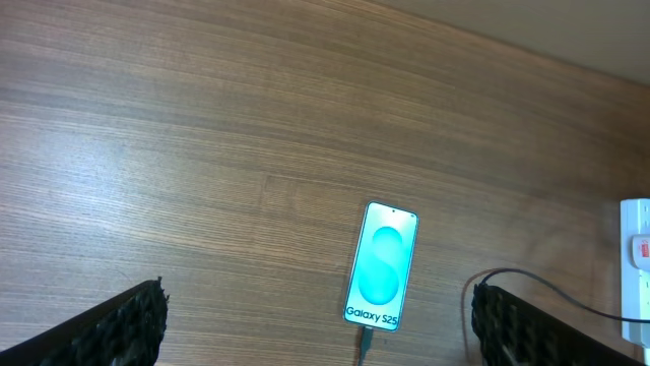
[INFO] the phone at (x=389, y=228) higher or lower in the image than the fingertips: higher
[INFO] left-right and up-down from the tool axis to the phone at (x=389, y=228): right 0.080 m and down 0.160 m
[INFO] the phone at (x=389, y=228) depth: 0.414 m
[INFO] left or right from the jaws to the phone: right
